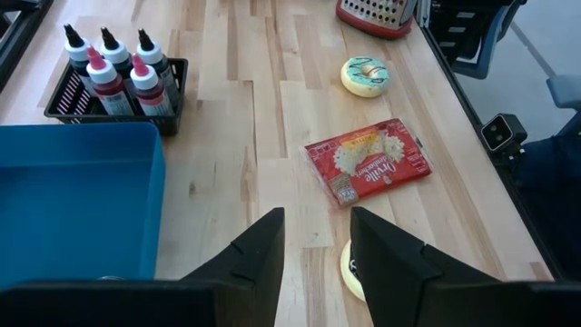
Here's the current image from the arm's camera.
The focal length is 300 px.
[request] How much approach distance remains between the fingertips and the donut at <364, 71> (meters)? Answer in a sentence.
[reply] Along the gripper's pointing direction, the donut at <364, 71> lies ahead of the fingertips by 0.422 meters.
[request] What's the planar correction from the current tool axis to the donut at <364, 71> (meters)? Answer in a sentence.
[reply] Lining the jaws up with the donut at <364, 71> requires a translation of 0.109 meters right and 0.037 meters up.
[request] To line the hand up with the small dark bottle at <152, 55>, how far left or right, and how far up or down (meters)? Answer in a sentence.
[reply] Aligning the claw with the small dark bottle at <152, 55> in the gripper's frame takes 0.183 meters left and 0.060 meters up.
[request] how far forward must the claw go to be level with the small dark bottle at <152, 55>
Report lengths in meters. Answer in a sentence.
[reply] The forward offset of the small dark bottle at <152, 55> from the gripper's fingertips along the approach axis is 0.284 meters.
